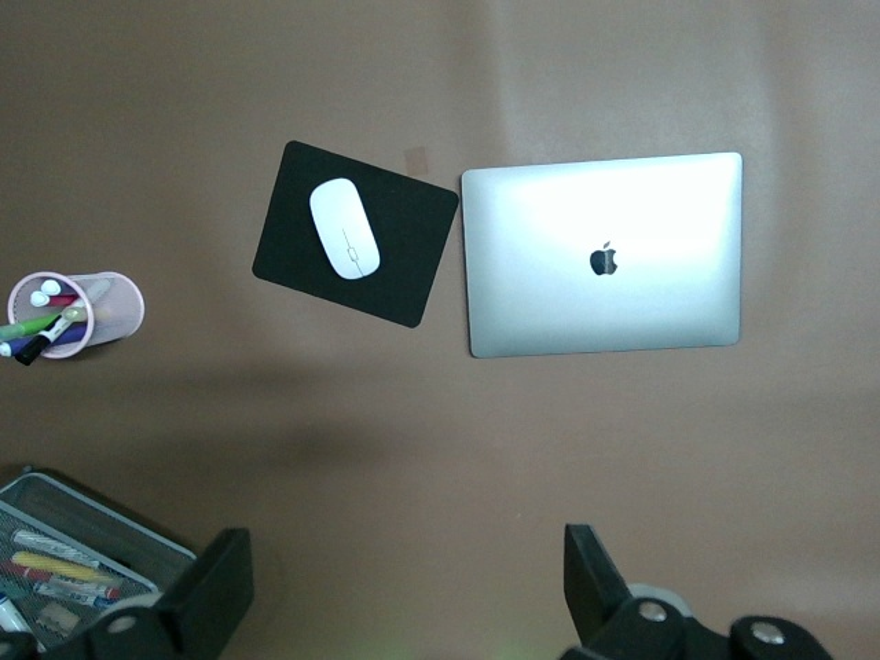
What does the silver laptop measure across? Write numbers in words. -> Twenty-one centimetres.
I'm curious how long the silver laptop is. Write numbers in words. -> Thirty centimetres.
